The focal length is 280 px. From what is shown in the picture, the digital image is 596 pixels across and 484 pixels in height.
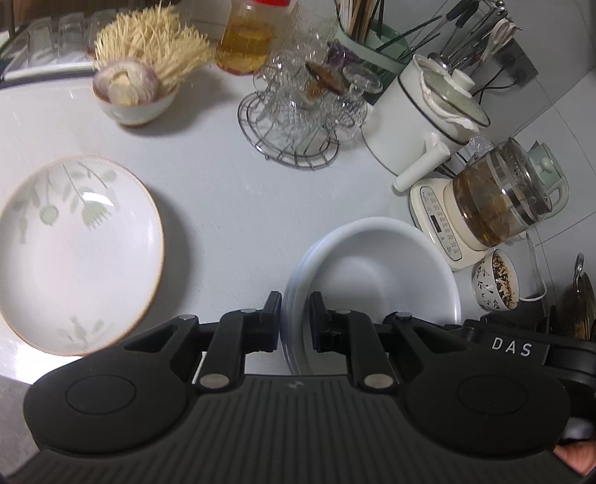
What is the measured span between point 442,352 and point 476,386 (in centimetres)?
2.6

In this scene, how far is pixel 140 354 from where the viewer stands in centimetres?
6.4

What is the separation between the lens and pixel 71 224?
0.21 m

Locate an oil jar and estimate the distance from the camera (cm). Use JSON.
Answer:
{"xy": [246, 41], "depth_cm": 37.8}

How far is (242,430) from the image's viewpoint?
0.04m

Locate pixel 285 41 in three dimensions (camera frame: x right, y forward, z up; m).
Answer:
(-0.021, 0.403, 0.332)

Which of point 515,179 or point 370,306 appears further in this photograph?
point 515,179

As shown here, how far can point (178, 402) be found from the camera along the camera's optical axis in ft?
0.16

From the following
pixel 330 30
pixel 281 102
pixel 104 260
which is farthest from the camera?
pixel 330 30

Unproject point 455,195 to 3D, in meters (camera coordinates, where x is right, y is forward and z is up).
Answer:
(0.275, 0.430, 0.066)

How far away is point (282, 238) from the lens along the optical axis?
1.079 feet

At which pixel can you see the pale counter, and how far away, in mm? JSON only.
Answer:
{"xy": [223, 193], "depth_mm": 320}

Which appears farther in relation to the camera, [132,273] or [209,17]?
[209,17]

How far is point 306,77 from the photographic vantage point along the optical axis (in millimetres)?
296

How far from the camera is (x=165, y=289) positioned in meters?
0.25

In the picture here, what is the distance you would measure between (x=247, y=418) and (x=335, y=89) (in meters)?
0.31

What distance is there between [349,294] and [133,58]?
0.33 metres

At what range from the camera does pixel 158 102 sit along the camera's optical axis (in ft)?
0.85

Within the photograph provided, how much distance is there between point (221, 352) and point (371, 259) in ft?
0.44

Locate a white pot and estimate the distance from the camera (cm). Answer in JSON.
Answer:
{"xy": [421, 115], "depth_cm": 36.7}
